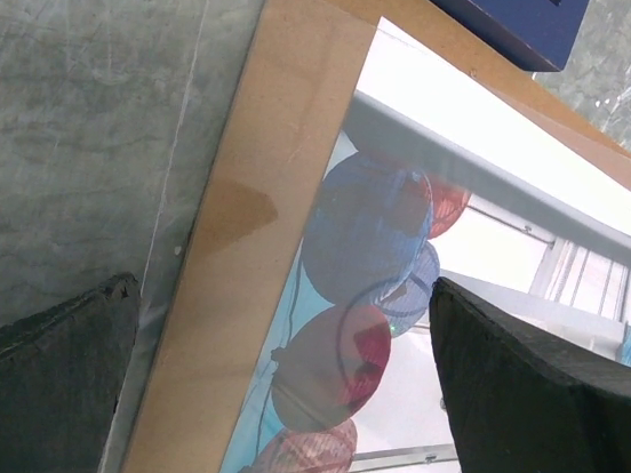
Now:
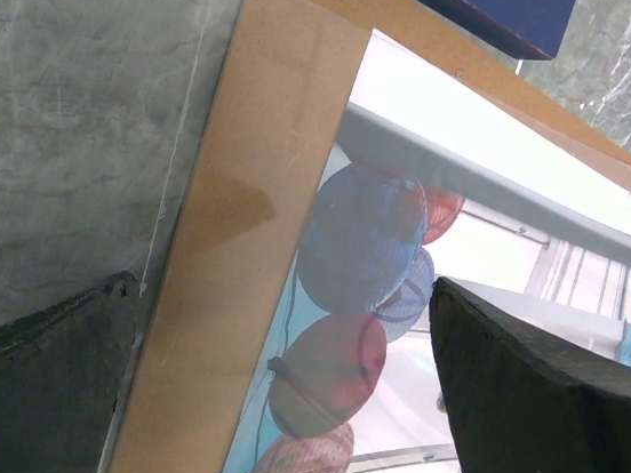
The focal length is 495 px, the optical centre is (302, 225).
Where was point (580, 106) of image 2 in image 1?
[595, 104]
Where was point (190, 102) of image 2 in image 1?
[230, 69]
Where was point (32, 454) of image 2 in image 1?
on the gripper
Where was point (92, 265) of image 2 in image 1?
[130, 224]
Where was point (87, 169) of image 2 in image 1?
[131, 127]
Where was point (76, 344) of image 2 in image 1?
on the gripper
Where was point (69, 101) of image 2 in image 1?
[118, 58]
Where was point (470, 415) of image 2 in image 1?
on the gripper
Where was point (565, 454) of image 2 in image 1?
on the gripper
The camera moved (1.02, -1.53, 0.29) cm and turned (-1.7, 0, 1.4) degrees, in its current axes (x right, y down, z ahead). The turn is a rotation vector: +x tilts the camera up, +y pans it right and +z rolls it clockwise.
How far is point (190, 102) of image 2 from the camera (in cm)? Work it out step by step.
Match in image 1: (230, 69)
Lens distortion: small
With the camera's turn undone = (230, 69) rotated by (1.7, 0, -1.4) degrees = (225, 55)
Shift in y = 55 − 102 = -47 px
Pixels from centre = 55 − 225 = -170 px
Depth = (focal length × move down − pixels from centre × move ahead) ÷ shift = (495 × (-1.53) − (-170) × 0.29) ÷ (-47) = (-757.35 − (-49.3)) ÷ (-47) = -708.05 ÷ (-47) = 15.1 cm
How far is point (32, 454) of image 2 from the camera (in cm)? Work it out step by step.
Match in image 1: it moves with the camera, so can't triangulate
Estimated depth ≈ 9.2 cm
